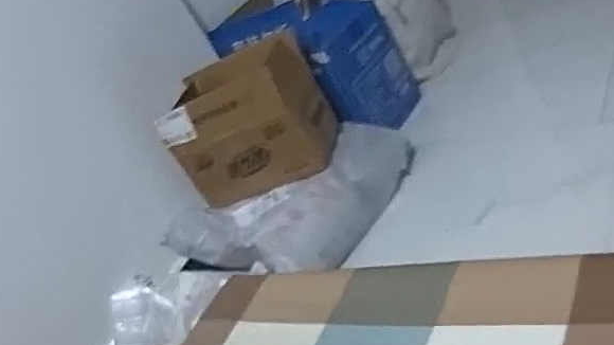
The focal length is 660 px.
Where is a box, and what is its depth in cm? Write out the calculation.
Position in the image: (252, 124)
Edges: (179, 163), (319, 89)
Size in pixels = √((319 - 179)² + (163 - 89)²) = 158 px
Actual size ≈ 28.9 cm
Depth = focal length · actual size / size in pixels = 660 · 28.9 / 158 = 120.7 cm
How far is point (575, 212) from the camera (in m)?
0.96
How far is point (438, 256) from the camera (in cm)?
103.5
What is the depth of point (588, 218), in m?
0.94
